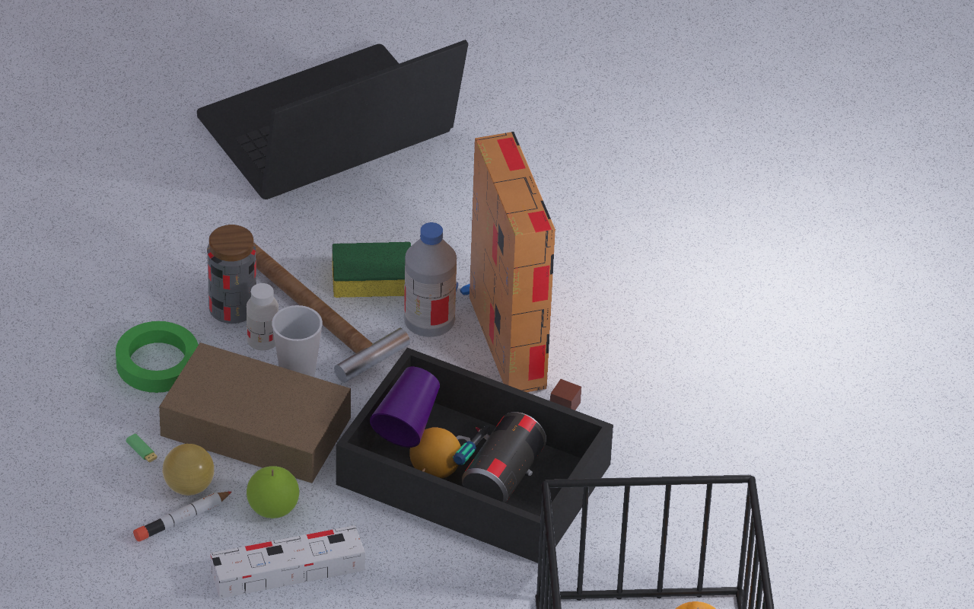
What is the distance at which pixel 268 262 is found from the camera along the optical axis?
5542 mm

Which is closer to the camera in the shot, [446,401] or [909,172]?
[446,401]

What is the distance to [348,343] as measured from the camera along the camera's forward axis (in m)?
5.448

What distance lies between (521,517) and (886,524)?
484 mm

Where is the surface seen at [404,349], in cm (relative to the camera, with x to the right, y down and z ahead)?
(-11.1, 6.0, 546.6)

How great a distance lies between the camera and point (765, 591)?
16.013 feet

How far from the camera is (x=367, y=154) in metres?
5.711

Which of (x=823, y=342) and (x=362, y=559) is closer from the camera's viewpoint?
(x=362, y=559)

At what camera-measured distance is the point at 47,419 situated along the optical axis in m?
5.355

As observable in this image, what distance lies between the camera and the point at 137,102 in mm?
5805

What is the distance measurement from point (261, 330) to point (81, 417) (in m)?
0.268

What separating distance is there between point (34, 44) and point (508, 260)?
978 millimetres

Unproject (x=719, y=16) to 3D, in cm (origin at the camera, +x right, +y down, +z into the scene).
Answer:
(34.1, -42.2, 597.5)

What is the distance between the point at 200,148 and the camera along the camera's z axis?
573.9cm

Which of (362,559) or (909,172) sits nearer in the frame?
(362,559)

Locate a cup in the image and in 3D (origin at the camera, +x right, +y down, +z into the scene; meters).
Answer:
[297,338], at (-0.251, 0.045, 5.417)

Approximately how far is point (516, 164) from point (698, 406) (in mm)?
413

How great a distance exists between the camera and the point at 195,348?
5.422 m
